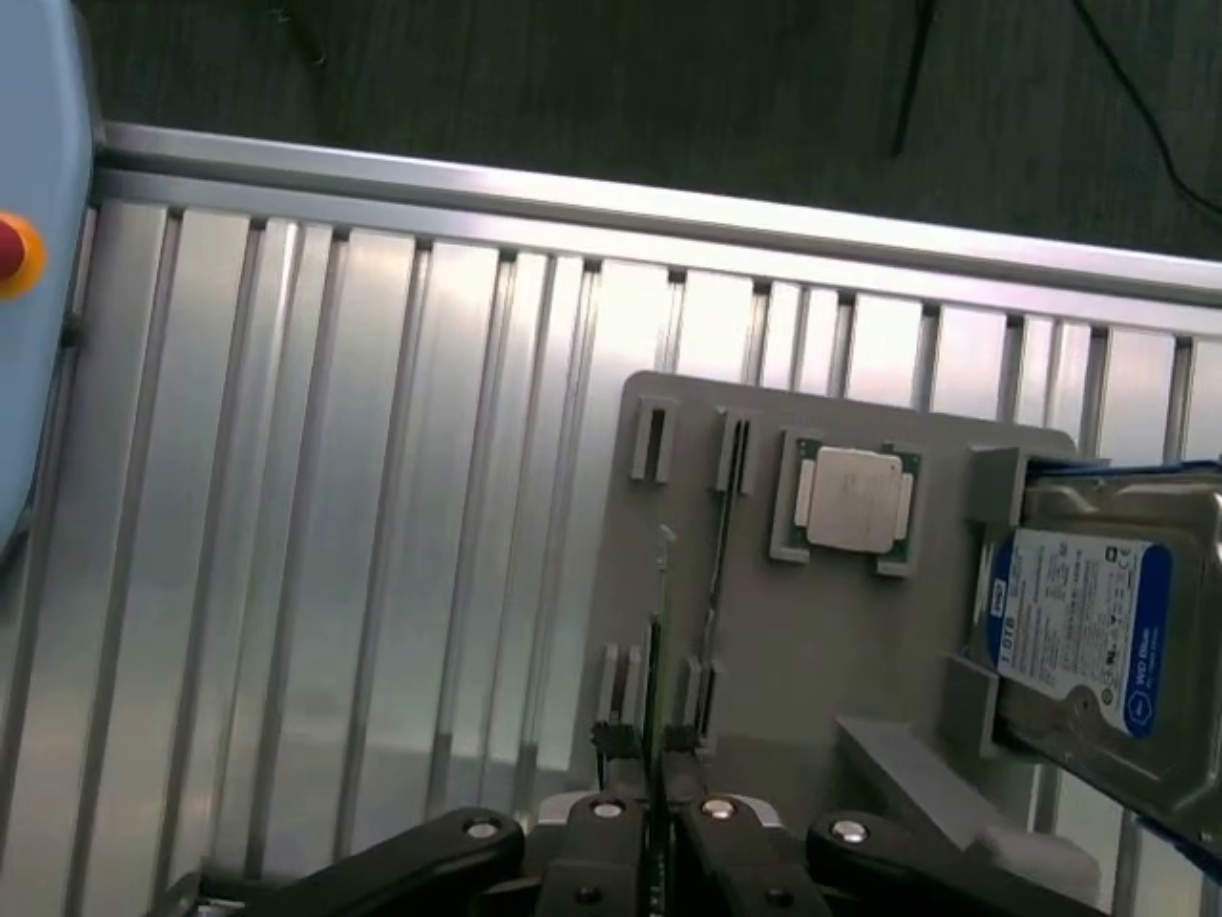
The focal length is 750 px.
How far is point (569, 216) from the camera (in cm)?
35.6
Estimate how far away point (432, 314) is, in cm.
34.9
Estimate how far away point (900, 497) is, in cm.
32.4
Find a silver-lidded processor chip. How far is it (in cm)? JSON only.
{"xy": [856, 501], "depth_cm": 32.3}
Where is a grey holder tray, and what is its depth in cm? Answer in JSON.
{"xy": [804, 669], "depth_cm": 33.5}
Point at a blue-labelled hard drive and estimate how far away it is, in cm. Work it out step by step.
Location: (1089, 614)
Edges: (1095, 467), (1095, 786)
Apparent span = 786 - 467 = 319 px
Real span ~ 10.7 cm
Depth = focal length * real span / apparent span = 750 * 10.7 / 319 = 25.2 cm
